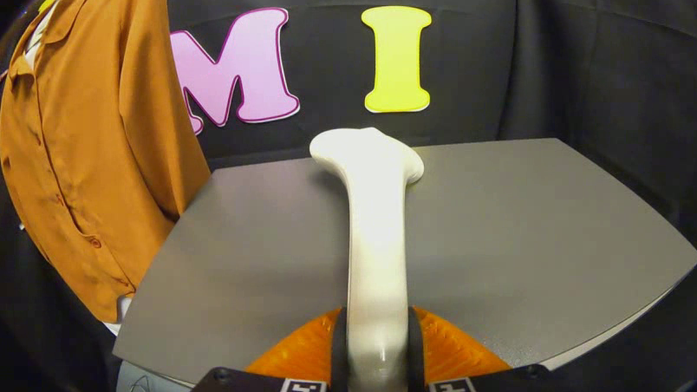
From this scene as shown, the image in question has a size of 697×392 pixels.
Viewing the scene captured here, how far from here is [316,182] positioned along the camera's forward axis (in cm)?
30.4

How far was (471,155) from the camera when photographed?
0.319 meters

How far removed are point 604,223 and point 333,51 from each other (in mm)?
638

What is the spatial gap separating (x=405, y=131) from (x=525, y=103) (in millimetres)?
353

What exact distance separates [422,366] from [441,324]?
0.036 metres

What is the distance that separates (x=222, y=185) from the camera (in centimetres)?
32.7

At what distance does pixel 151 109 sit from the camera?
8.74 inches

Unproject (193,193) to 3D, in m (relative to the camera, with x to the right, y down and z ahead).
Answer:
(-0.197, -0.002, 0.322)

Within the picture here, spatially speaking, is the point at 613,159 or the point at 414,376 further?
the point at 613,159

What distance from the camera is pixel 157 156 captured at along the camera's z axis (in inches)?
9.79

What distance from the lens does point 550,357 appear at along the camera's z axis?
0.104 m

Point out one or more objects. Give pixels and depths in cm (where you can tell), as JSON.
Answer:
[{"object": "white garment steamer", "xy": [374, 248]}, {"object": "grey table", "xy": [530, 239], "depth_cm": 18.9}, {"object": "orange-brown button-up shirt", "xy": [88, 144]}]

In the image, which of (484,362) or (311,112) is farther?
(311,112)

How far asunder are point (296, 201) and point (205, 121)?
54.5 centimetres

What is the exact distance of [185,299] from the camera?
17.7 cm

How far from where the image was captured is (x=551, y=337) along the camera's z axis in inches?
4.54

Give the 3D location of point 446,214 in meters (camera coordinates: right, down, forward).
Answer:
(0.083, 0.019, 0.233)

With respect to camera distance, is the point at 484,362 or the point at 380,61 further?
the point at 380,61
